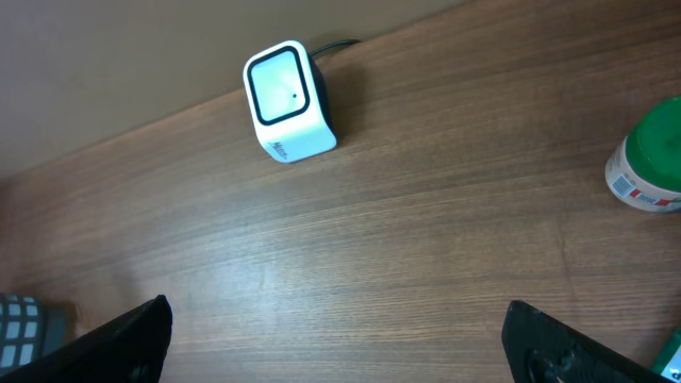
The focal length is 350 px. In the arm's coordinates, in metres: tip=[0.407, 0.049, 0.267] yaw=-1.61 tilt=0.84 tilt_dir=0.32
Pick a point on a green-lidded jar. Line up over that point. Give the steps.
Green-lidded jar: at (644, 164)
Spot straight below the gripper: (442, 315)
Offset right in the picture: about 0.158 m
Offset up in the picture: about 0.101 m
Picture right, in the arm's axes = (cos(yaw), sin(yaw)) = (cos(-1.61), sin(-1.61)) = (-0.039, -0.999)
Picture up, in the arm's axes = (-sin(yaw), cos(yaw)) = (0.999, -0.039)
Move = offset right * picture right + offset up * picture up = 0.158 * (-0.039, -0.999) + 0.101 * (0.999, -0.039) = (0.095, -0.162) m
Target = tip + move = (0.407, 0.049) + (0.095, -0.162) = (0.502, -0.113) m
Length of the move = sqrt(0.095^2 + (-0.162)^2) = 0.188 m
Lined up already (within 0.02 m)? 0.188 >= 0.02, so no
